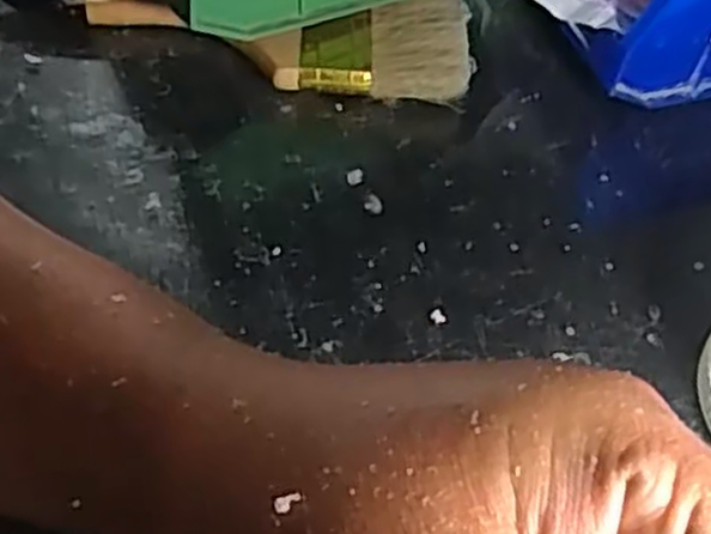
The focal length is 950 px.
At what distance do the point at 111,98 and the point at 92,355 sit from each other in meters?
0.240

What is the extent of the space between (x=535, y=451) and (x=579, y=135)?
0.294 m

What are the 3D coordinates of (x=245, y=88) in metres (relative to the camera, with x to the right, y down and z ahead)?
(-0.051, -0.084, 0.438)

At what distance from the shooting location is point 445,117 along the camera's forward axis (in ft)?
1.435

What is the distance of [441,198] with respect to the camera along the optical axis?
1.335ft

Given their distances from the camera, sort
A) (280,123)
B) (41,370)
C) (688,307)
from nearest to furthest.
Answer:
(41,370) < (688,307) < (280,123)

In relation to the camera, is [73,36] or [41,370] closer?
[41,370]

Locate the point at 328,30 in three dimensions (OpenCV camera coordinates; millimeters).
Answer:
(-13, -113, 444)

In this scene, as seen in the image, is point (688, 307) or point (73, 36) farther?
point (73, 36)

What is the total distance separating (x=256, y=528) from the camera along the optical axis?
17.7cm

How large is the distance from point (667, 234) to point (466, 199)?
89 mm

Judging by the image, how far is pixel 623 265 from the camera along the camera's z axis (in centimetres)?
39.4

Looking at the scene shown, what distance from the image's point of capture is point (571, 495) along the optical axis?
0.550 ft

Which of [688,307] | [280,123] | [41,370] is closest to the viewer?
[41,370]

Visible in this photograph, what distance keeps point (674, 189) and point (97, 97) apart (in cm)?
26.6

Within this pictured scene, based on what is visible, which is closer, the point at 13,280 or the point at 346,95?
the point at 13,280

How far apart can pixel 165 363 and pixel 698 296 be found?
25.3 centimetres

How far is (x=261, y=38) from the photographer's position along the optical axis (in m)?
0.432

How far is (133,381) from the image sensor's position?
21.1 cm

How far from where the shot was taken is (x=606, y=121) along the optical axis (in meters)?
0.447

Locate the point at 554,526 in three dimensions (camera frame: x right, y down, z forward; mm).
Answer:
(35, 45, 168)

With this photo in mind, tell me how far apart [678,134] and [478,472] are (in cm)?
32.3

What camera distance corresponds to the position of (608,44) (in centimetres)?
42.0
